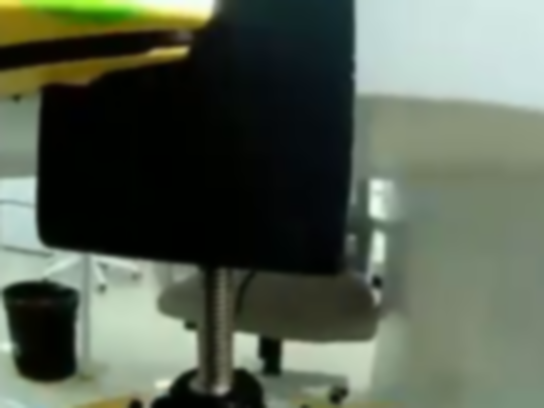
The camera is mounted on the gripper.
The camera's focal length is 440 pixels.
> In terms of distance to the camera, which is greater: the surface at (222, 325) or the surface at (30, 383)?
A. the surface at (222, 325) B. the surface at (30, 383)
B
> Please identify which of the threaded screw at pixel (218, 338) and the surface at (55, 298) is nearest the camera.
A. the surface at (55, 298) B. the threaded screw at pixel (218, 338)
B
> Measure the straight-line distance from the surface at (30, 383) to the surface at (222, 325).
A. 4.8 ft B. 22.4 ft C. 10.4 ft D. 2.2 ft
A
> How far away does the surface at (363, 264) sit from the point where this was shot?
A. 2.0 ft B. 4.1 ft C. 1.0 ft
B
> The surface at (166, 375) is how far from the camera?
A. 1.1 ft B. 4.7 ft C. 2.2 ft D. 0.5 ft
B
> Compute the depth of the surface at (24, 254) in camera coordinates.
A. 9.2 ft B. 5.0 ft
A
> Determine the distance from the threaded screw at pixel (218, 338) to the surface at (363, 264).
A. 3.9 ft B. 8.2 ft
A
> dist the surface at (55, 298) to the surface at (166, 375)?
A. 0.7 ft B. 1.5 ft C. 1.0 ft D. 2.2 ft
B
